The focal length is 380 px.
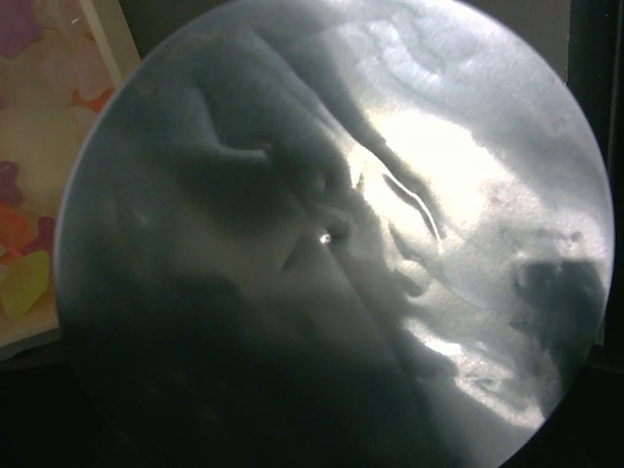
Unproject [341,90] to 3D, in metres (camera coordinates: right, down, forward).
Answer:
(0.004, -0.024, 0.063)

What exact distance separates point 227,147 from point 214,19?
2.2 cm

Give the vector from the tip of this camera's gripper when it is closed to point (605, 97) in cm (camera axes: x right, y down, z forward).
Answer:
(12.7, -8.0, 1.8)

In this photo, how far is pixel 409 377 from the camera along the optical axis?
6.3 centimetres

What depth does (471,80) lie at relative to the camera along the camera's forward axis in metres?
0.06

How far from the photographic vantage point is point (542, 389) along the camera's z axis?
0.229ft

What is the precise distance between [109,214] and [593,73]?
196mm

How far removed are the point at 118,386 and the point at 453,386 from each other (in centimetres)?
5.8

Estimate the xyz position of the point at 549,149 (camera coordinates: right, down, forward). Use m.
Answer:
(0.040, -0.015, 0.065)

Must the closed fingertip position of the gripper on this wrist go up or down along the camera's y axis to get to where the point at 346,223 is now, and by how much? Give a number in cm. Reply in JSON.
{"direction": "up", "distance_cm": 2.1}

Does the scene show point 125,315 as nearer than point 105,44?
Yes

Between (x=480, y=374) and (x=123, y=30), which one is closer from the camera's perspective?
(x=480, y=374)

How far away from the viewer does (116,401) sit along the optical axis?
6.5 cm

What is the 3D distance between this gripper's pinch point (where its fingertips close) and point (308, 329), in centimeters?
8.7

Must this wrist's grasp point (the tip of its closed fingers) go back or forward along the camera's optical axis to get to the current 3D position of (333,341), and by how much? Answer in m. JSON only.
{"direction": "back", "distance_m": 0.087}

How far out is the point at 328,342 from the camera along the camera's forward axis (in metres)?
0.06

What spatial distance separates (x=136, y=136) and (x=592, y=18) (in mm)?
190

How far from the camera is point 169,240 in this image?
0.206 ft

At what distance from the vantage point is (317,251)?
62 millimetres

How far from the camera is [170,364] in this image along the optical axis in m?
0.06

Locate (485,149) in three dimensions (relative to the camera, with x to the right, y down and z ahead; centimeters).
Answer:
(2.8, -1.4, 6.4)

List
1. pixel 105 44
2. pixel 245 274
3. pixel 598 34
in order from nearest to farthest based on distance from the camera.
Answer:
pixel 245 274
pixel 105 44
pixel 598 34

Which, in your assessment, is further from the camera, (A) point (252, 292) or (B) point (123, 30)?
(B) point (123, 30)

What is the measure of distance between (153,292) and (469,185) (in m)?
0.06

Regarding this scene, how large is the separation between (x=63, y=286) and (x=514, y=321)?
80mm

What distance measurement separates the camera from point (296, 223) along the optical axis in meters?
0.06

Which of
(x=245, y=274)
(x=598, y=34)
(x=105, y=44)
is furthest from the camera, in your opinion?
(x=598, y=34)
